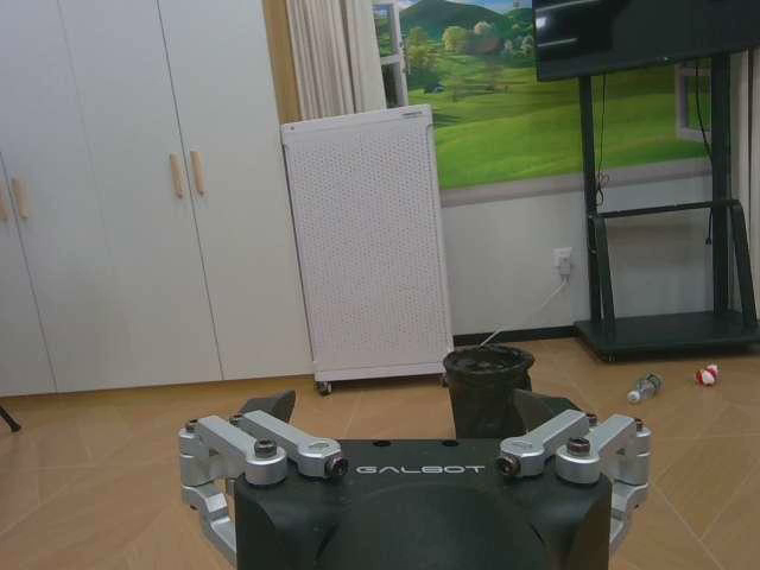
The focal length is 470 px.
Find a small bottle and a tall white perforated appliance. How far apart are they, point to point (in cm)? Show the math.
Small bottle: pixel (647, 386), depth ≈ 146.3 cm
Tall white perforated appliance: pixel (362, 172), depth ≈ 168.6 cm
Gap in the image plane ≈ 116.6 cm
Depth gap = 168.6 - 146.3 = 22.3 cm
Straight-line distance = √(gap in the image plane² + depth gap²) = √(116.6² + 22.3²) = 118.7 cm
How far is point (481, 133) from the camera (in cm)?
211.3
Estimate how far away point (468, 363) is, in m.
1.344
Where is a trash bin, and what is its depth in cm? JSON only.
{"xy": [483, 374], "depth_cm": 117.3}
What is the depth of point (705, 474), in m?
1.068
